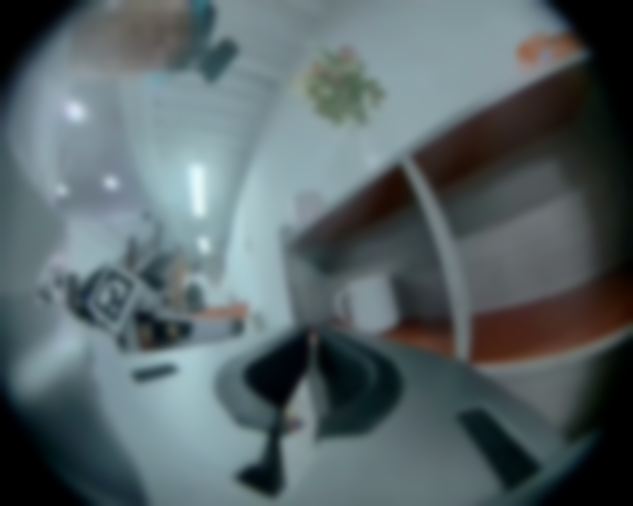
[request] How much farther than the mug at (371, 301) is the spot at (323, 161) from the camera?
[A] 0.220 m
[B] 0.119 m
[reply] [A] 0.220 m
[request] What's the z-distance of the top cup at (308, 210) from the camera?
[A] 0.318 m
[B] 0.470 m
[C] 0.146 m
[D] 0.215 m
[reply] [A] 0.318 m
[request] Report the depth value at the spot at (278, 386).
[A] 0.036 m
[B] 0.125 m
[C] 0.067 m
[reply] [C] 0.067 m
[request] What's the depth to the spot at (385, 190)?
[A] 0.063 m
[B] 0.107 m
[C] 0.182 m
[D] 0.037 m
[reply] [C] 0.182 m
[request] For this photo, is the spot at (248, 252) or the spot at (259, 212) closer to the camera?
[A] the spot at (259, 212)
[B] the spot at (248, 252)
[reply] [A] the spot at (259, 212)
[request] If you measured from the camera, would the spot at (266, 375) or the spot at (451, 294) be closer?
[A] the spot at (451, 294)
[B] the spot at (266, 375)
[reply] [B] the spot at (266, 375)
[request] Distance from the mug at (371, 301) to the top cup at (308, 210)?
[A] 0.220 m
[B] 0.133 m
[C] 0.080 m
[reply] [A] 0.220 m
